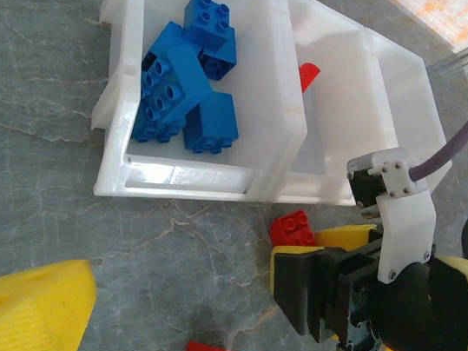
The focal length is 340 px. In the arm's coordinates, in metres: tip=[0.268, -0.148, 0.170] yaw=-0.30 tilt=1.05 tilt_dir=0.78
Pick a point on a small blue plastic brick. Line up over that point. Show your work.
Small blue plastic brick: at (205, 17)
Spot straight below the gripper: (99, 290)
Error right in the image ≈ 0.030 m
Error up in the image ≈ 0.191 m
Image right, in the arm's axes = (cos(yaw), sin(yaw)) = (cos(-0.30), sin(-0.30)) = (0.955, -0.296)
Image up, in the arm's axes = (-sin(yaw), cos(yaw)) = (0.296, 0.955)
Move = error right · image right + error up · image up = 0.030 · (0.955, -0.296) + 0.191 · (0.296, 0.955) = (0.085, 0.174) m
Target = tip + move = (0.268, -0.148) + (0.085, 0.174) = (0.353, 0.026) m
Length of the move = √(0.085² + 0.174²) = 0.194 m
Already lined up (within 0.02 m)? 0.194 ≥ 0.02, so no
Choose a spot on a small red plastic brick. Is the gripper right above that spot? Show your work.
Small red plastic brick: at (290, 230)
Spot straight below the gripper: (99, 290)
Error right in the image ≈ 0.140 m
Error up in the image ≈ 0.048 m
Image right, in the arm's axes = (cos(yaw), sin(yaw)) = (cos(-0.30), sin(-0.30)) = (0.955, -0.296)
Image up, in the arm's axes = (-sin(yaw), cos(yaw)) = (0.296, 0.955)
Move = error right · image right + error up · image up = 0.140 · (0.955, -0.296) + 0.048 · (0.296, 0.955) = (0.148, 0.004) m
Target = tip + move = (0.268, -0.148) + (0.148, 0.004) = (0.416, -0.144) m
Length of the move = √(0.148² + 0.004²) = 0.148 m
Lined up (within 0.02 m)? 0.148 ≥ 0.02, so no
